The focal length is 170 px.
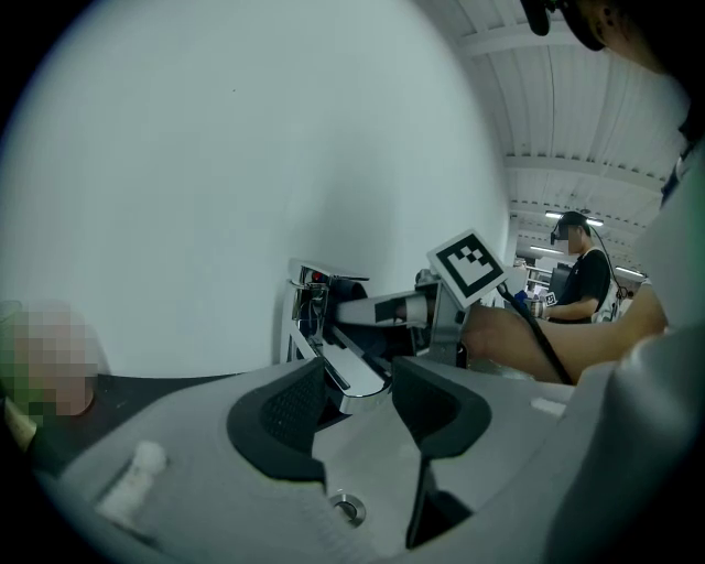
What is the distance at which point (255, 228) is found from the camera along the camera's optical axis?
0.603 ft

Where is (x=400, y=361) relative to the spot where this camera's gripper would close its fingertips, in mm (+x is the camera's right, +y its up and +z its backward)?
(16, 10, 29)

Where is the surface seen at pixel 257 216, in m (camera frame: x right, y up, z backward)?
(-0.121, 0.079, -0.182)

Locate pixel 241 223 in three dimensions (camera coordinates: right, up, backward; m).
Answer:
(-0.135, 0.069, -0.172)

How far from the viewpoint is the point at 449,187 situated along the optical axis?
1.623ft

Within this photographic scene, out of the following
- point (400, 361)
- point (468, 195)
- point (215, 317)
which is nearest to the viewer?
point (400, 361)

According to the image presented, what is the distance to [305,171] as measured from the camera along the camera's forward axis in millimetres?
205

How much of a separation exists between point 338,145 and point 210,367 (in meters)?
0.378

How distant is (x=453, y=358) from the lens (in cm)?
13.9

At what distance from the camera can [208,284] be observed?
0.160m

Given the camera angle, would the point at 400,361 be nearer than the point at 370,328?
Yes

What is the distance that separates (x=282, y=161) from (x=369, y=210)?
0.558ft

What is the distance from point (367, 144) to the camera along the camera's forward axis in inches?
10.11

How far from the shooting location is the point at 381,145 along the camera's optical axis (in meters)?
0.278

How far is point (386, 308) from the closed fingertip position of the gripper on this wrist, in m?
0.062

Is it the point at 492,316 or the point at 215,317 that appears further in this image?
the point at 215,317

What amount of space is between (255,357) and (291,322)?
4.45 inches

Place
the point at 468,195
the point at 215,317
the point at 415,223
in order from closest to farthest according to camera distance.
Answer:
the point at 215,317 < the point at 415,223 < the point at 468,195

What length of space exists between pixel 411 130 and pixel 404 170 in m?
0.128

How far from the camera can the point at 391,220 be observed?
337 millimetres

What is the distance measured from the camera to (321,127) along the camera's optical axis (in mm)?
197

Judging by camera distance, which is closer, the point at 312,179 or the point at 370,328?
the point at 370,328

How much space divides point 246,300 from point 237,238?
0.260 ft

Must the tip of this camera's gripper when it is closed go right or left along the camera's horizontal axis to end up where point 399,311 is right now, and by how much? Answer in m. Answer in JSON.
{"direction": "right", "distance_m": 0.036}

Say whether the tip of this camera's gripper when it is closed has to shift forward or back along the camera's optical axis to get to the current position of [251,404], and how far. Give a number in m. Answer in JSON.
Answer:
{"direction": "back", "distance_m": 0.067}

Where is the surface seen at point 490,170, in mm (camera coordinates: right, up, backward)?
(1134, 919, -999)

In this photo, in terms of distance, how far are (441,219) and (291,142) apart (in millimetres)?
474
